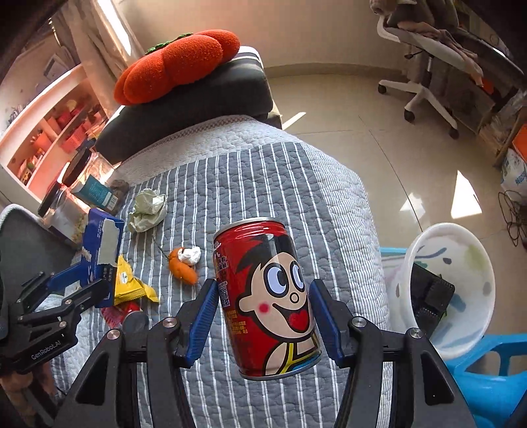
In reality, the red cartoon can is 46 millimetres wide.
In the depth comparison of the red cartoon can and the white scrap, the closer one is the red cartoon can.
